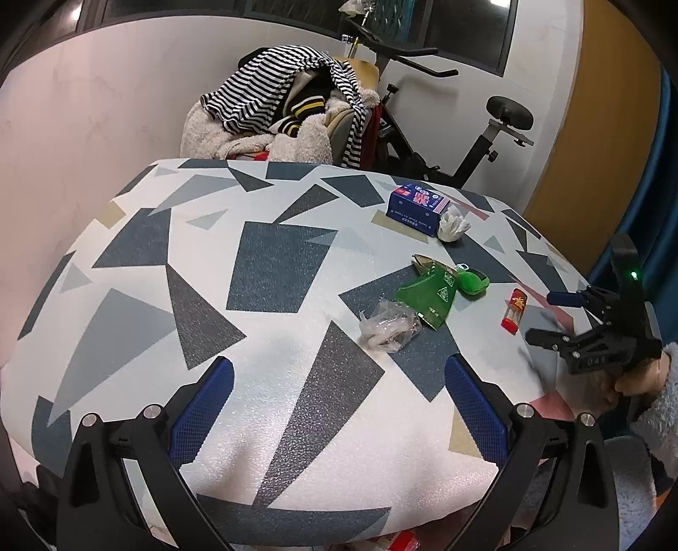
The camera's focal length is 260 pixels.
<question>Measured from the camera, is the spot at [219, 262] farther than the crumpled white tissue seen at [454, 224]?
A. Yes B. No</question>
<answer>B</answer>
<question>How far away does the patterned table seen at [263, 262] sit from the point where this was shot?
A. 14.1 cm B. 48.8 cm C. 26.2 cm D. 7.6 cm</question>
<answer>C</answer>
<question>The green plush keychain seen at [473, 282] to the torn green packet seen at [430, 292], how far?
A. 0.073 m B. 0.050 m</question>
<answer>A</answer>
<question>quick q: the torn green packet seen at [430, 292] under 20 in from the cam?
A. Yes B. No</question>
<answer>A</answer>
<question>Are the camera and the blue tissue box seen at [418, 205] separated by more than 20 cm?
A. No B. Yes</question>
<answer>B</answer>
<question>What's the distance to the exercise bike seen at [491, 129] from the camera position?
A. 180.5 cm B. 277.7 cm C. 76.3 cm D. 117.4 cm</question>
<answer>C</answer>
